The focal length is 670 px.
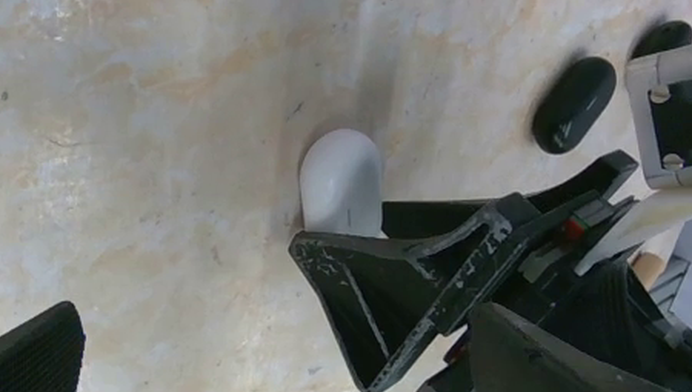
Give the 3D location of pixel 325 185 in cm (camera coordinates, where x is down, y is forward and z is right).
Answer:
(-0.5, 30.5, -1.0)

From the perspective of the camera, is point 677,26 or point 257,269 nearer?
point 257,269

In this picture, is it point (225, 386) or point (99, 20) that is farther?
point (225, 386)

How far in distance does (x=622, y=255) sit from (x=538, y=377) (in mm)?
152

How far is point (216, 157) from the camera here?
0.859 ft

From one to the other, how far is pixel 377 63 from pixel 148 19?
0.119 metres

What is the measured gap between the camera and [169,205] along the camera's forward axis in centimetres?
25.4

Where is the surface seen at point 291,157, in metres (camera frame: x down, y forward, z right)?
(-0.017, 0.291, -0.025)

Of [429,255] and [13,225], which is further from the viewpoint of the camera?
[429,255]

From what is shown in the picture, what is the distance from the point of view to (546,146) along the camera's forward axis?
430 millimetres

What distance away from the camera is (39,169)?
0.210 meters

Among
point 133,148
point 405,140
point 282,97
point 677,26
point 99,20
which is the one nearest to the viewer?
point 99,20

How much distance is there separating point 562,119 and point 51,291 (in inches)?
12.28

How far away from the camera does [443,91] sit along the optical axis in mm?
352

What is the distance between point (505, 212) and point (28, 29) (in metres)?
0.156

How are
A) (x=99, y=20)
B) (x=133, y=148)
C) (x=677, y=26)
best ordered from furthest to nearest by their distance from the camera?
(x=677, y=26), (x=133, y=148), (x=99, y=20)

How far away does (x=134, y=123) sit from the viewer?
230mm

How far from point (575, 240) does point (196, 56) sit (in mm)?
146

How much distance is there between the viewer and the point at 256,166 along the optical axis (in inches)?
10.96

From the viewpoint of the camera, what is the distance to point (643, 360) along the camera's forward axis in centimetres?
23.0

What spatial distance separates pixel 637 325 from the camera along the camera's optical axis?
0.238m

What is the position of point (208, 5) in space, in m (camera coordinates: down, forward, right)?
(-0.067, 0.233, -0.049)
